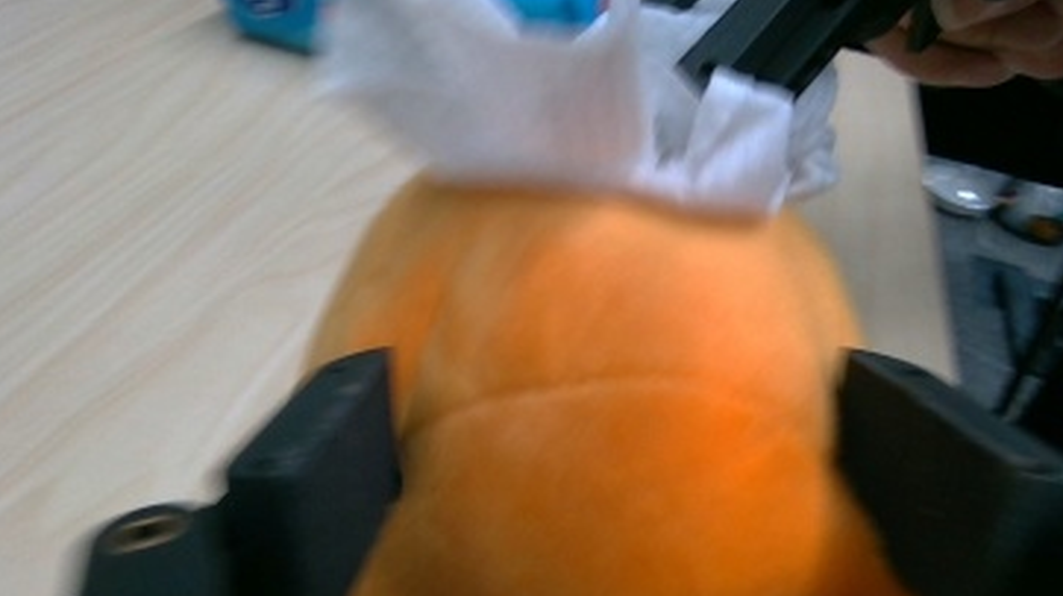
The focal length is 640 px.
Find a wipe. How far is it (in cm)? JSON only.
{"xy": [530, 104], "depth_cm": 10.1}
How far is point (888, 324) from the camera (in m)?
0.250
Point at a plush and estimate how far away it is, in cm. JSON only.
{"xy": [629, 553], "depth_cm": 8.4}
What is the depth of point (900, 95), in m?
0.383
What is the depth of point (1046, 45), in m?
0.167
